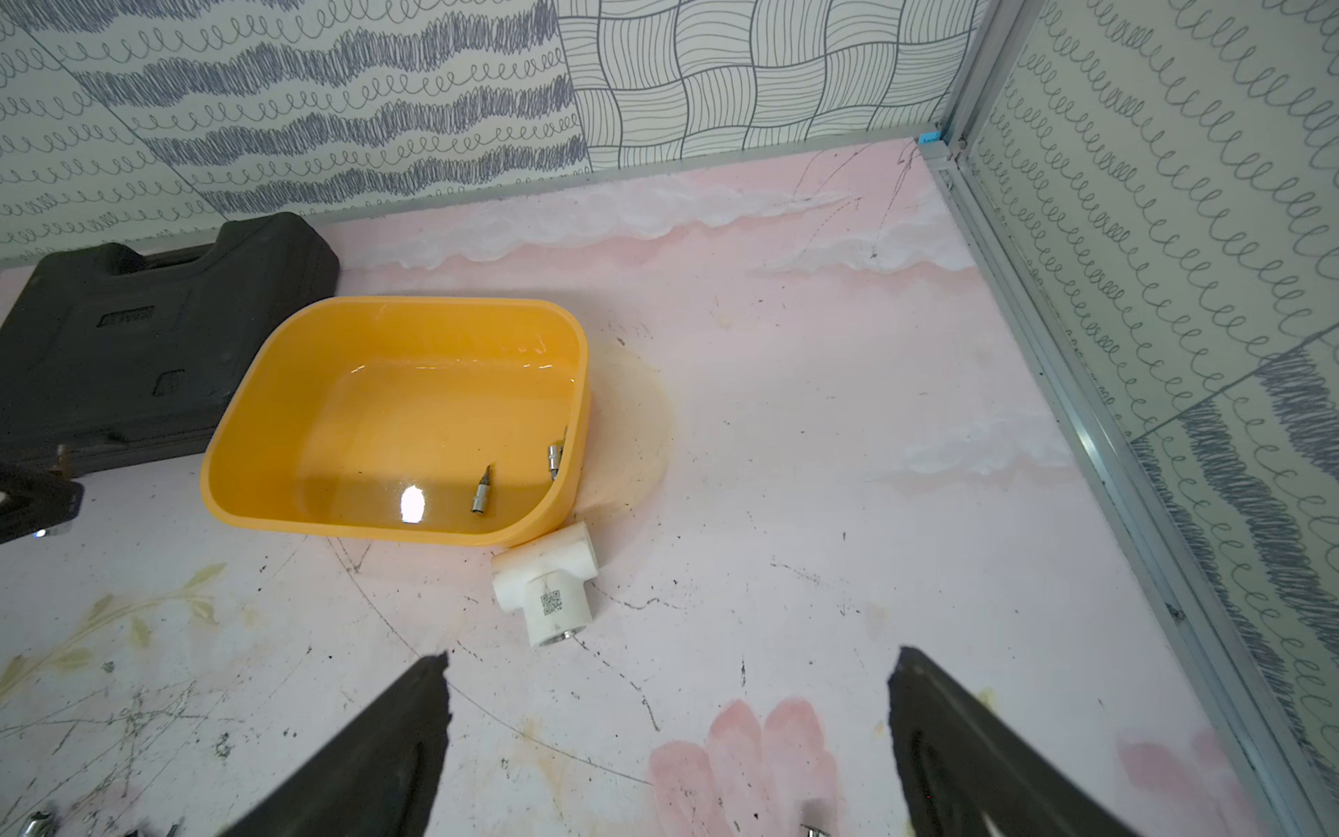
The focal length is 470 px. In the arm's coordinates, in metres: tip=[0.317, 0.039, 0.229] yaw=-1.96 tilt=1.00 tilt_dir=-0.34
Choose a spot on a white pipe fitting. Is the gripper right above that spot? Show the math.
White pipe fitting: at (541, 573)
Going straight down, the gripper lands at: (692, 695)
Error right in the picture ≈ -0.089 m
Error up in the picture ≈ 0.058 m
Picture right, in the arm's axes = (cos(yaw), sin(yaw)) = (cos(-1.96), sin(-1.96)) = (-0.379, -0.925)
Picture up, in the arm's axes = (-sin(yaw), cos(yaw)) = (0.925, -0.379)
Move = error right * picture right + error up * picture up = -0.089 * (-0.379, -0.925) + 0.058 * (0.925, -0.379) = (0.087, 0.060) m
Target = tip + move = (0.317, 0.039) + (0.087, 0.060) = (0.404, 0.099) m
Length of the move = sqrt(0.087^2 + 0.060^2) = 0.106 m
Lined up (within 0.02 m)? 0.106 >= 0.02, so no
